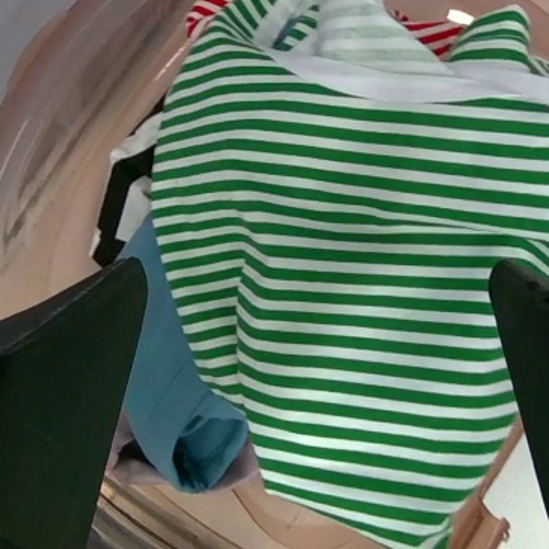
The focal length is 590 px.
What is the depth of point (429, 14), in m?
0.409
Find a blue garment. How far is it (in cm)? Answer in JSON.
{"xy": [189, 433], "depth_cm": 35.4}
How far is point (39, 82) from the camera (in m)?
0.335
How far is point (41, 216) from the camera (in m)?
0.389
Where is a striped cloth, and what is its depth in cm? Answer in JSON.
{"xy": [334, 223], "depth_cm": 25.6}
